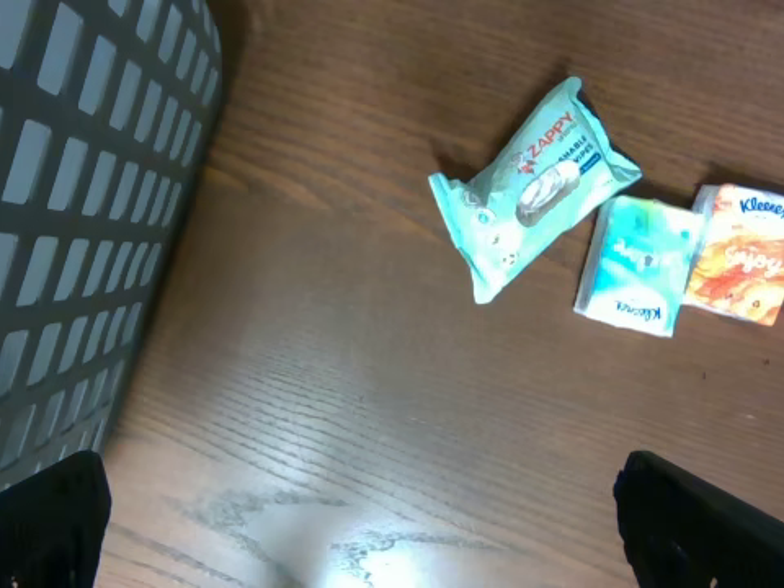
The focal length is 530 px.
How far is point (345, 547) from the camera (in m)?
0.352
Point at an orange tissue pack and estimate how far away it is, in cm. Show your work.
Pixel: (753, 234)
Edge pixels: (725, 313), (756, 190)
Apparent size = sqrt((756 - 725)^2 + (313 - 190)^2) = 127 px
True size: about 7.1 cm
Depth = focal length * true size / apparent size = 530 * 7.1 / 127 = 29.6 cm
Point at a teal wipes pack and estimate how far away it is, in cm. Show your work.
Pixel: (557, 172)
Edge pixels: (454, 242), (606, 134)
Apparent size = sqrt((606 - 454)^2 + (242 - 134)^2) = 186 px
True size: about 10.3 cm
Depth = focal length * true size / apparent size = 530 * 10.3 / 186 = 29.3 cm
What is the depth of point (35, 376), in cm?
21.5
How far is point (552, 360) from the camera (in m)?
0.337
